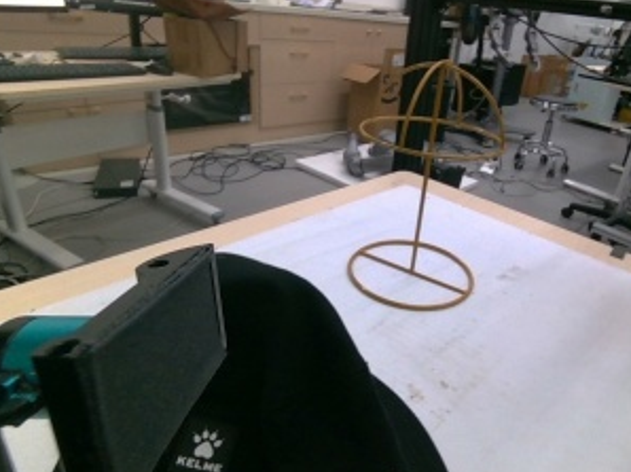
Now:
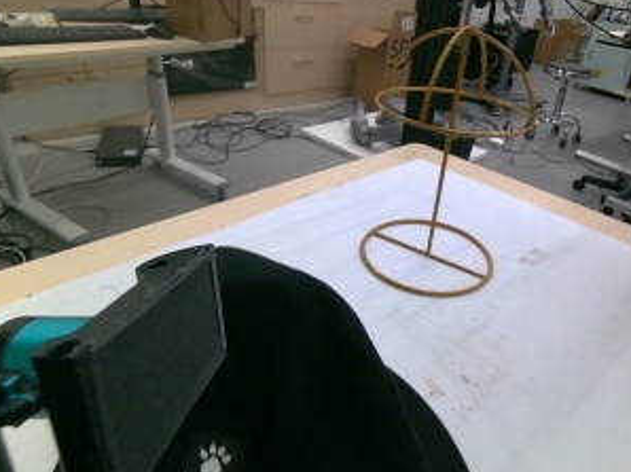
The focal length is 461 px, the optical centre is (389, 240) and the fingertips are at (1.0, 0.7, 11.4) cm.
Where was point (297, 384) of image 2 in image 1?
[284, 373]
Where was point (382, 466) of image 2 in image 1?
[359, 448]
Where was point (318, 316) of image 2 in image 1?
[306, 313]
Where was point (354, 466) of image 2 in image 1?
[334, 449]
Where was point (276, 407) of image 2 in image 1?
[265, 395]
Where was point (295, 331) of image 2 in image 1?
[283, 325]
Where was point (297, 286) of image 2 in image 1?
[288, 286]
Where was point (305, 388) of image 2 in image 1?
[292, 377]
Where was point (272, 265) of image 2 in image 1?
[265, 267]
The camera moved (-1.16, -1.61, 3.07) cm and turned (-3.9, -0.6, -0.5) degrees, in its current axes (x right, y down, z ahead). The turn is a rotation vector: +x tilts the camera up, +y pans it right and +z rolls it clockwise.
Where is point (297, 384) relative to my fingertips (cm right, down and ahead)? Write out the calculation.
Match in image 1: (284, 373)
Lens distortion: small
Without the rotation = (284, 373) rotated by (3.9, 0.6, 0.5) degrees = (290, 338)
Shift in y = 338 - 384 = -46 px
Pixels from centre = 338 - 240 = 98 px
Depth = (focal length × move down - pixels from centre × move ahead) / shift = (461 × (-1.61) - 98 × 3.07) / (-46) = (-742.21 - 300.86) / (-46) = -1043.07 / (-46) = 22.7 cm
Right of the camera = (x - centre x) × depth / focal length = (297 - 389) × 22.7 / 461 = -4.5 cm
Down from the camera = (y - centre y) × depth / focal length = (384 - 240) × 22.7 / 461 = 7.1 cm
Offset = (right, down, depth) - fingertips = (-4.5, 7.1, 22.7) - (1.0, 0.7, 11.4) = (-5.5, 6.4, 11.3) cm
Between the fingers? no
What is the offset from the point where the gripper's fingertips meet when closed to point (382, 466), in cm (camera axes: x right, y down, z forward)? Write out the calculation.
Match in image 1: (359, 448)
Lens distortion: small
Without the rotation = (359, 448) rotated by (3.9, 0.6, 0.5) degrees = (363, 411)
Shift in y = 411 - 466 = -55 px
Pixels from centre = 411 - 240 = 171 px
Depth = (focal length × move down - pixels from centre × move ahead) / shift = (461 × (-1.61) - 171 × 3.07) / (-55) = (-742.21 - 524.97) / (-55) = -1267.18 / (-55) = 23.0 cm
Right of the camera = (x - centre x) × depth / focal length = (382 - 389) × 23.0 / 461 = -0.3 cm
Down from the camera = (y - centre y) × depth / focal length = (466 - 240) × 23.0 / 461 = 11.3 cm
Offset = (right, down, depth) - fingertips = (-0.3, 11.3, 23.0) - (1.0, 0.7, 11.4) = (-1.3, 10.6, 11.6) cm
Between the fingers? no
